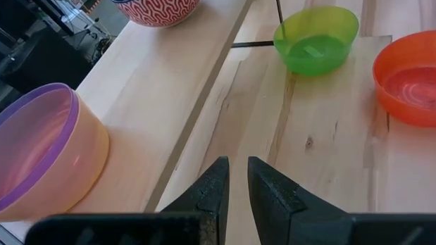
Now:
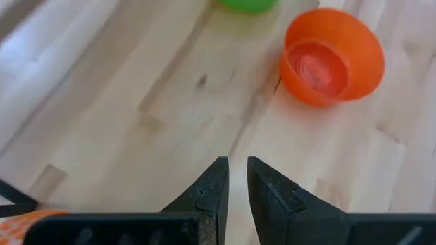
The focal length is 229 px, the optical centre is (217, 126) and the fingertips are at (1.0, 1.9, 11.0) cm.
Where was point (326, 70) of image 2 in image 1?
out of view
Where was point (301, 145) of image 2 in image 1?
out of view
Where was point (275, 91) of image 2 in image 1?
[388, 128]
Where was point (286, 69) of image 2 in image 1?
[390, 102]
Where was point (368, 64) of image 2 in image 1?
out of view
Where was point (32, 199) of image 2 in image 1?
out of view
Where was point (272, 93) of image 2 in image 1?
[386, 131]
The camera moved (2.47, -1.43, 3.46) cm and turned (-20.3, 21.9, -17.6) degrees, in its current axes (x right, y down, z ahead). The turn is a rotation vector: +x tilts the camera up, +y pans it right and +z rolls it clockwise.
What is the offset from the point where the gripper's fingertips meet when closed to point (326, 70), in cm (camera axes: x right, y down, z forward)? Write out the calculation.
Match in image 1: out of view, so can't triangulate
Depth ≈ 29.6 cm
Right of the camera = (x - centre x) * depth / focal length = (326 - 217) * 29.6 / 229 = 14.1 cm
Down from the camera = (y - centre y) * depth / focal length = (70 - 126) * 29.6 / 229 = -7.2 cm
From the fingertips = (right, down, depth) - fingertips = (14.1, -7.2, 29.6) - (1.0, 1.9, 11.0) = (13.1, -9.1, 18.6) cm
Between the fingers? no
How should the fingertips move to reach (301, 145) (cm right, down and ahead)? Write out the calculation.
Match in image 1: out of view, so can't triangulate
Depth ≈ 26.9 cm
Right of the camera = (x - centre x) * depth / focal length = (301 - 217) * 26.9 / 229 = 9.9 cm
Down from the camera = (y - centre y) * depth / focal length = (145 - 126) * 26.9 / 229 = 2.2 cm
From the fingertips = (right, down, depth) - fingertips = (9.9, 2.2, 26.9) - (1.0, 1.9, 11.0) = (8.9, 0.3, 15.9) cm
Between the fingers? no
